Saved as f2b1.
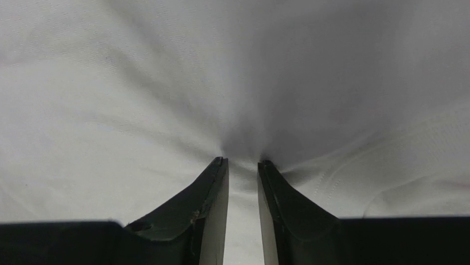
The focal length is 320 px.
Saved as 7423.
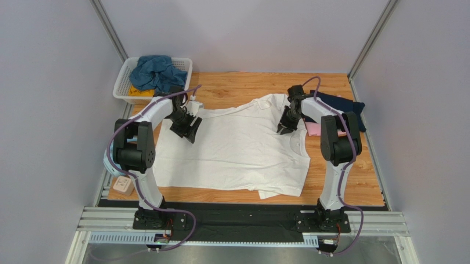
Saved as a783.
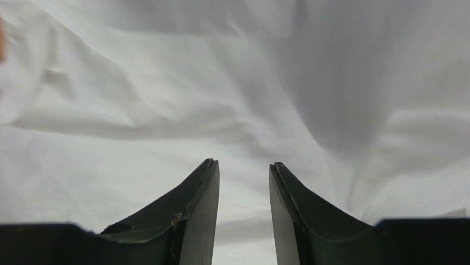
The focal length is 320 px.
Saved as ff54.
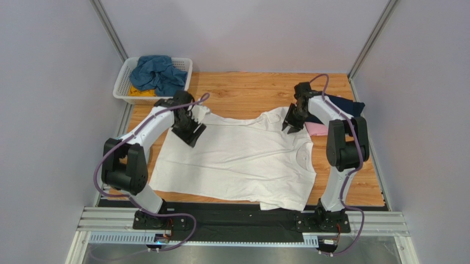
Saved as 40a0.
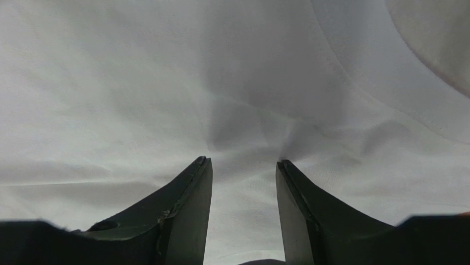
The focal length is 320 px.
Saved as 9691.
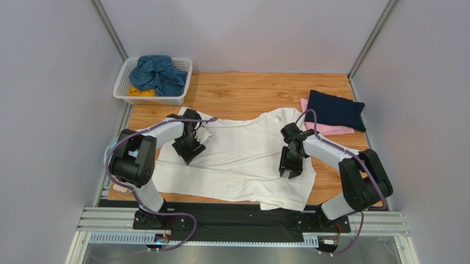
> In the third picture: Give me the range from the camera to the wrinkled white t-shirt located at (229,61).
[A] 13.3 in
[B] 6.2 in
B
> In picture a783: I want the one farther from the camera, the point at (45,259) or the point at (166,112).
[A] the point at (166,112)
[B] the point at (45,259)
A
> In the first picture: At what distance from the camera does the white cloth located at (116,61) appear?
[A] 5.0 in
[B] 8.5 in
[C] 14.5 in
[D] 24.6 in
A
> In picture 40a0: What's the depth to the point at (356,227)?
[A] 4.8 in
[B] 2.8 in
B
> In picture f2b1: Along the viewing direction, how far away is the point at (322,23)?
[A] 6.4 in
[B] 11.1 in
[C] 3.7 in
C
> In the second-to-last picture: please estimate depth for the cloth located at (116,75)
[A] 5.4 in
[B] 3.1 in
A
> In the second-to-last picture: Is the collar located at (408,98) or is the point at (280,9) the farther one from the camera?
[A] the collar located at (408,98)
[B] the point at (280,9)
A
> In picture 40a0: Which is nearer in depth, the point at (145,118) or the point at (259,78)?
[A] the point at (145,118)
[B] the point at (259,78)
B
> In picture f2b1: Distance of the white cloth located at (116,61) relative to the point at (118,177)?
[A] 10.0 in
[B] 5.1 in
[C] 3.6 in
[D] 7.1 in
C
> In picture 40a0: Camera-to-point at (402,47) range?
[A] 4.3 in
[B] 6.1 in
A
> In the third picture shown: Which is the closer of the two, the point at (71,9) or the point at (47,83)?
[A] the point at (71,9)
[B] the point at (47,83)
A
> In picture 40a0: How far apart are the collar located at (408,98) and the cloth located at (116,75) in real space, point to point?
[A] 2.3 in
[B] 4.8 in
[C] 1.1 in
B
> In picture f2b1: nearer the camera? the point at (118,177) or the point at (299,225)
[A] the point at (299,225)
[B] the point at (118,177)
A
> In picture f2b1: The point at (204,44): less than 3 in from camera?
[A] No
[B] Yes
A
